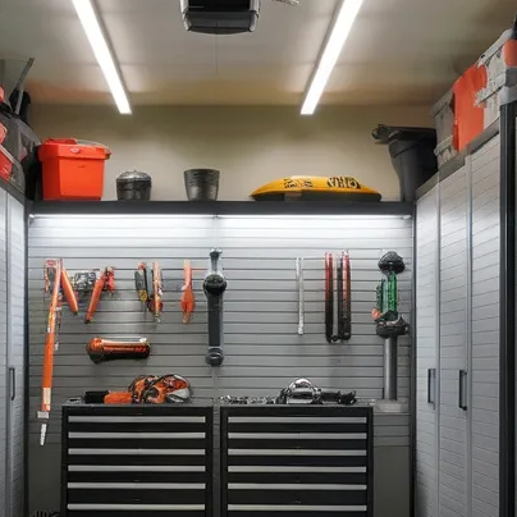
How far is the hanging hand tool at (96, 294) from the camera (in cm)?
725.4
